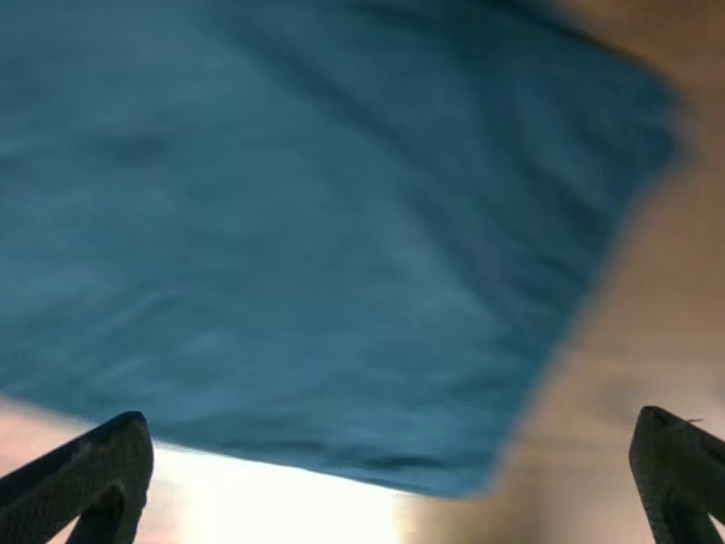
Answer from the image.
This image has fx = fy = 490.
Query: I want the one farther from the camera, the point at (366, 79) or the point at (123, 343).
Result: The point at (123, 343).
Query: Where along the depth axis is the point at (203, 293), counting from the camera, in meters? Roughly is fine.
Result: It's about 0.27 m away.
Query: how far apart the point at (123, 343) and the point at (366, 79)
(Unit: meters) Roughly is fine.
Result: They're about 0.20 m apart.
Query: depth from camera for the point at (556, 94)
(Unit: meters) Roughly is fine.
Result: Estimated at 0.25 m.
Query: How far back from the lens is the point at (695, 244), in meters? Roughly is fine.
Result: It's 0.28 m away.
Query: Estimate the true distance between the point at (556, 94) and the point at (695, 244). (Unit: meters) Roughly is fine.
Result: Estimated: 0.13 m.
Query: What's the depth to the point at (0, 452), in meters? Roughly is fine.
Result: Depth: 0.30 m.
